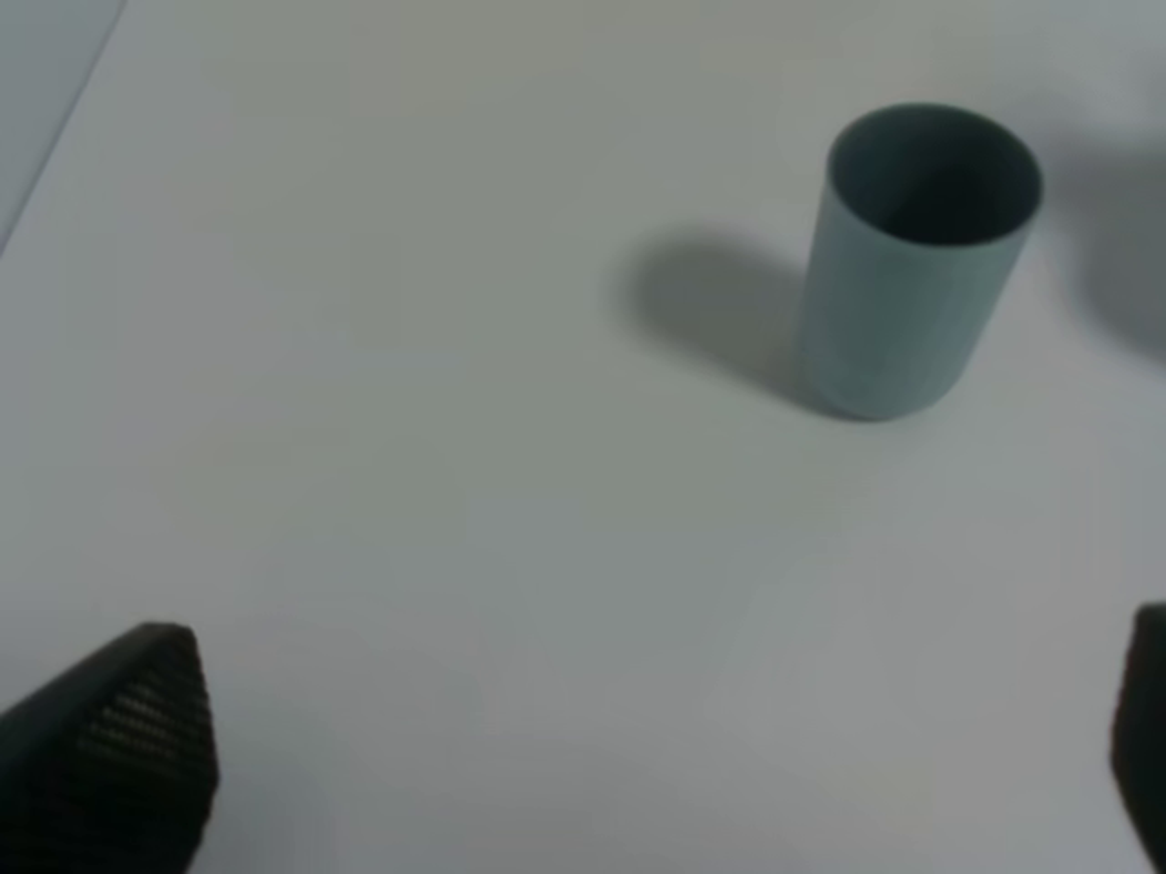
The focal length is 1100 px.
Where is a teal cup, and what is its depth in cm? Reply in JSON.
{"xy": [933, 190], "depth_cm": 38.7}
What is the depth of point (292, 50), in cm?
56.5
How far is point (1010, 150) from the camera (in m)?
0.36
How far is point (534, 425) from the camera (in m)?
0.42
